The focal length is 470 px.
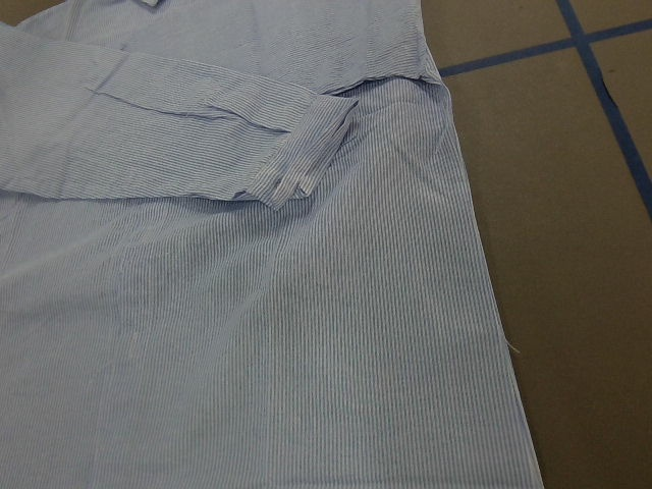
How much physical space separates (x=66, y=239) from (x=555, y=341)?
15.58 inches

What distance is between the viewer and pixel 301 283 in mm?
336

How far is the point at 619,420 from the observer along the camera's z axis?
26.4 centimetres

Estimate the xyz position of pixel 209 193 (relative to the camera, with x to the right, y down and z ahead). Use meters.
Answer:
(-0.097, -0.041, 0.387)

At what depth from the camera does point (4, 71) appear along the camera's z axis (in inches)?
21.59

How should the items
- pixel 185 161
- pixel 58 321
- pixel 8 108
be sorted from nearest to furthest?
pixel 58 321 < pixel 185 161 < pixel 8 108

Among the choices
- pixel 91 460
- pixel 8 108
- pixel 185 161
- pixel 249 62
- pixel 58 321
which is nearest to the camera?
pixel 91 460

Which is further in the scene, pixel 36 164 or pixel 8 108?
pixel 8 108

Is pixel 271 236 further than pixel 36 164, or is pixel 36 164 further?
pixel 36 164

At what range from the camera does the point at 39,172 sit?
454 mm

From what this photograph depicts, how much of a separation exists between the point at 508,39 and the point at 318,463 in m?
0.361

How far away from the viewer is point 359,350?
1.028ft

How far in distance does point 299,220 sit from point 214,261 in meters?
0.075

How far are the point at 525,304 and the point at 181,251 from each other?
0.256 m

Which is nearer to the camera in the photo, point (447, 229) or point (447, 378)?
point (447, 378)

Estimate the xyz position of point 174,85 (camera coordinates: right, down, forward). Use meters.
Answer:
(-0.150, -0.155, 0.463)

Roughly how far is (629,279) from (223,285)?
275 millimetres

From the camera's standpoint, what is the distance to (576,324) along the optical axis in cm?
29.0

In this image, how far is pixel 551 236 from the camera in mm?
317

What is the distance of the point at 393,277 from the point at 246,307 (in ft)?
0.355

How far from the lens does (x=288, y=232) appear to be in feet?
1.197

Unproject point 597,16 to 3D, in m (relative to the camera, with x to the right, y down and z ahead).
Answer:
(0.221, -0.185, 0.383)

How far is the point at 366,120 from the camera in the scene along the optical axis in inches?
15.33
